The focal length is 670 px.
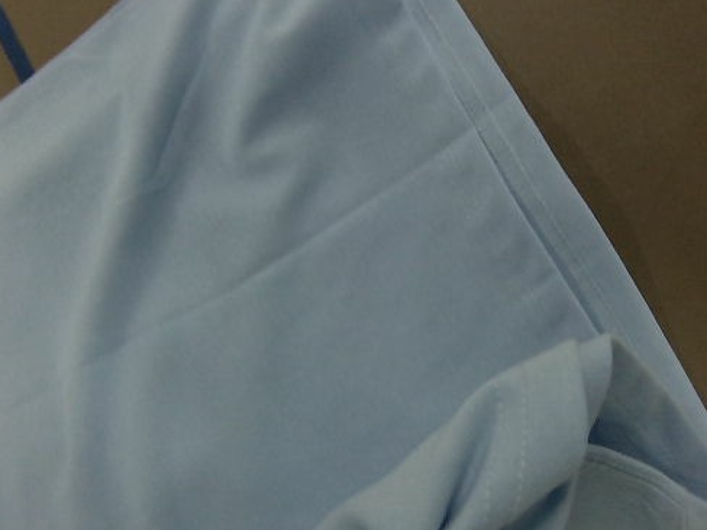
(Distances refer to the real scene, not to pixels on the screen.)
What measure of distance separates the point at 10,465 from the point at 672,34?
34.9cm

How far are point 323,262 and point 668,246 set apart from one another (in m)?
0.133

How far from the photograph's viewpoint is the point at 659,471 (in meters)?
0.222

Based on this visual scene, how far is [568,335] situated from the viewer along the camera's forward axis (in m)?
0.254

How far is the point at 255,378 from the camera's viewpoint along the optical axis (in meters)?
0.292

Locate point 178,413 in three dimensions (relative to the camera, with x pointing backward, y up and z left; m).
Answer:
(-0.302, -0.066, 0.078)

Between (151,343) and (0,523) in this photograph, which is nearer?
(151,343)

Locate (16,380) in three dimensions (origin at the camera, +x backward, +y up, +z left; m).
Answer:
(-0.328, -0.056, 0.163)

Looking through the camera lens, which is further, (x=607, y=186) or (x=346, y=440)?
(x=346, y=440)

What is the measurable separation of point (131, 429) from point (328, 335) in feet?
0.344

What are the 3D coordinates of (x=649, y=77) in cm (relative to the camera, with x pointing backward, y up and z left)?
(-24.5, 7.0, -11.0)

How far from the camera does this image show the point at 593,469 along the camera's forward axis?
0.208 m

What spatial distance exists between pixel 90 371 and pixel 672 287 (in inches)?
9.93

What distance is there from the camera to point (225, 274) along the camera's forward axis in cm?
29.4

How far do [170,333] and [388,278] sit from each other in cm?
10.4

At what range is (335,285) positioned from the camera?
28.0 cm

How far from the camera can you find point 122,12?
0.307m

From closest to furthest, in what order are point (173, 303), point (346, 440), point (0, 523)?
1. point (346, 440)
2. point (173, 303)
3. point (0, 523)

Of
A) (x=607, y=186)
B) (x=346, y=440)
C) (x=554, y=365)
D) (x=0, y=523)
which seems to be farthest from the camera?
(x=0, y=523)

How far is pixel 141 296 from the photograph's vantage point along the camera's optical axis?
306 mm

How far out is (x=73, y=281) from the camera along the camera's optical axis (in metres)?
0.317

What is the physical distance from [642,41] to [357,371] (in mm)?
169

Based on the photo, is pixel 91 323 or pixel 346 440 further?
pixel 91 323
